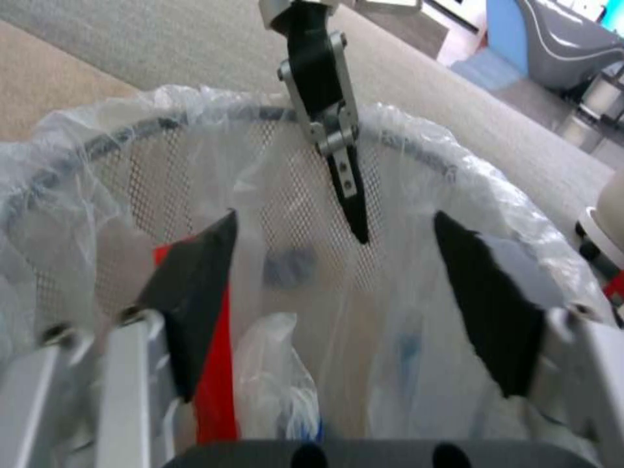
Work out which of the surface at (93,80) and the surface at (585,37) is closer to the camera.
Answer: surface at (93,80)
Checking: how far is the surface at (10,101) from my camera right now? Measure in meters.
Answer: 0.58
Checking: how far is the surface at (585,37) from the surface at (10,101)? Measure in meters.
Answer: 5.34
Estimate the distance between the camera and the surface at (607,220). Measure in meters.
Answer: 1.34
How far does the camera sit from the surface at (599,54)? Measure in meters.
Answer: 3.85
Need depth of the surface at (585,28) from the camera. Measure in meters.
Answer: 3.82
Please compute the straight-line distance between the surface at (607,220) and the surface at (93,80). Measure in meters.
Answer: 1.89
